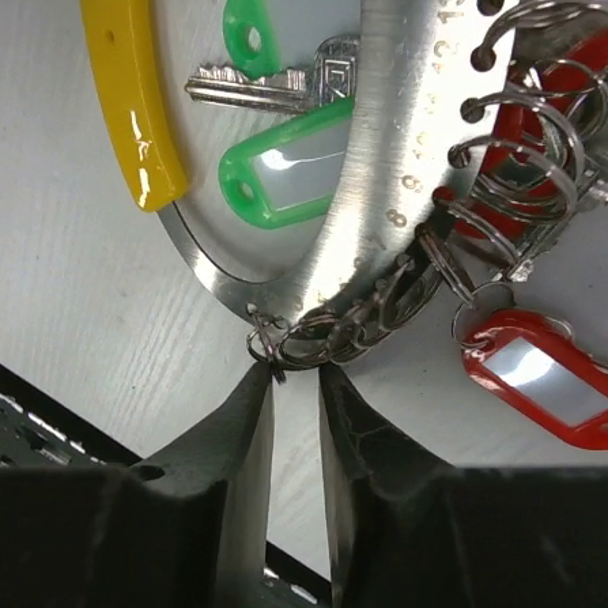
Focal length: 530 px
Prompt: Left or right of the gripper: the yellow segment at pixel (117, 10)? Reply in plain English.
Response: Left.

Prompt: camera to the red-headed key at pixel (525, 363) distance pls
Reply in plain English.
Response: Looks like 5.0 in.

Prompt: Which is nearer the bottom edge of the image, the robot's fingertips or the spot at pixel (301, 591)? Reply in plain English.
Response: The spot at pixel (301, 591) is nearer the bottom of the image than the robot's fingertips.

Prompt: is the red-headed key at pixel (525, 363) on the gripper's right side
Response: yes

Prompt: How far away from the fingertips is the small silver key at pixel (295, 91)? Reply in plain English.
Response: It's 2.9 in.

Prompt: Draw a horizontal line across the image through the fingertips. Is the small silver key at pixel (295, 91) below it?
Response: No.

